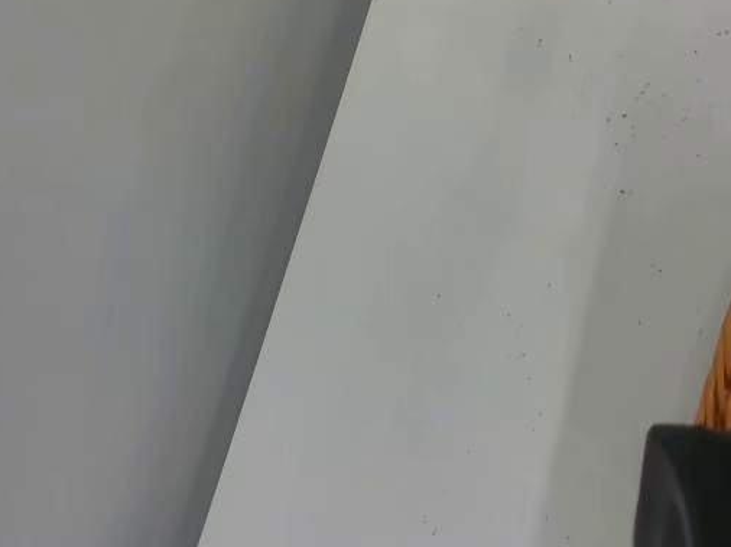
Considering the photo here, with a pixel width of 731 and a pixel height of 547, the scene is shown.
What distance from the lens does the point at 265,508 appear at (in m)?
0.624

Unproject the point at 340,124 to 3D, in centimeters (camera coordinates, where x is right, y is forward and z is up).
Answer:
(-1.9, 67.0, 11.3)

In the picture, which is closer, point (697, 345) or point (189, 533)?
point (697, 345)

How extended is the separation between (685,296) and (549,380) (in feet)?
0.304

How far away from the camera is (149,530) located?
680 millimetres

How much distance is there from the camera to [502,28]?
61.0 centimetres

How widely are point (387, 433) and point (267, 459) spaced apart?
0.100m

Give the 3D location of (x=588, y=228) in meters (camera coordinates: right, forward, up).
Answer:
(0.137, 0.545, 0.028)

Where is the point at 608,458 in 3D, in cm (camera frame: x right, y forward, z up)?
(14.0, 50.9, -10.7)

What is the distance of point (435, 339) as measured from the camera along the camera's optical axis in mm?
585

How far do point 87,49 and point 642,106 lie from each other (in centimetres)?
34.3

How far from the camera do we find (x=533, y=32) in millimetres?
596

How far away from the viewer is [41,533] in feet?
1.959

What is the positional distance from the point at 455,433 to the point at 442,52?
0.882ft

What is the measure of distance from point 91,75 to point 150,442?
0.892 ft

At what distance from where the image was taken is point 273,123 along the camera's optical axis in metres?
0.707

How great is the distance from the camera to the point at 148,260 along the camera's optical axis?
2.064 ft

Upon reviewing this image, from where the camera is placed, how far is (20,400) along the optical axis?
1.851ft

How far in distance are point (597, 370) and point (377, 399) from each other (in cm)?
15.1
